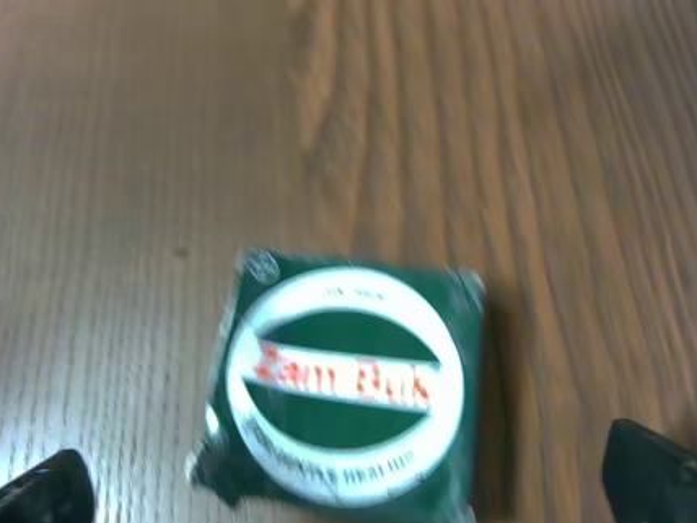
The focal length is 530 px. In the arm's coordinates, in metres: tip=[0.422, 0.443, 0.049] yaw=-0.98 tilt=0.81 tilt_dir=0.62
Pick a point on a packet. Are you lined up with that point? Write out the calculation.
Packet: at (344, 391)
Spot straight below the gripper: (332, 488)
Error right in the picture ~ 0.003 m
Error up in the picture ~ 0.021 m
Picture right, in the arm's axes = (cos(yaw), sin(yaw)) = (cos(-0.98), sin(-0.98)) = (0.557, -0.830)
Picture up, in the arm's axes = (-sin(yaw), cos(yaw)) = (0.830, 0.557)
Move = error right * picture right + error up * picture up = 0.003 * (0.557, -0.830) + 0.021 * (0.830, 0.557) = (0.019, 0.009) m
Target = tip + move = (0.422, 0.443) + (0.019, 0.009) = (0.441, 0.452) m
Length of the move = sqrt(0.019**2 + 0.009**2) = 0.021 m
Lined up (within 0.02 m)? 0.021 >= 0.02, so no
